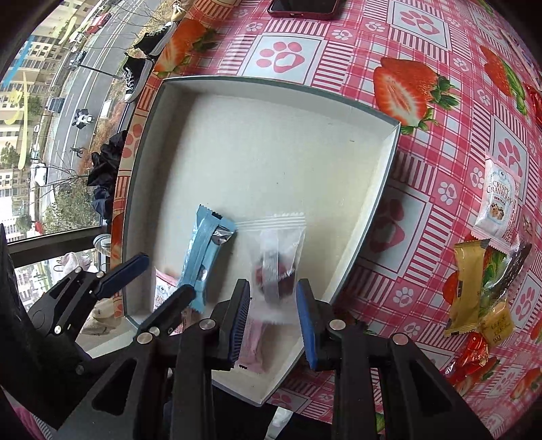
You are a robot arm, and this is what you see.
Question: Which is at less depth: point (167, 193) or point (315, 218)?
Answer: Point (315, 218).

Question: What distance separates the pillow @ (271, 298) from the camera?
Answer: Can't see any pillow.

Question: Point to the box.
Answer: (383, 189)

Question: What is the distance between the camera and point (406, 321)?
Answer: About 16.4 cm.

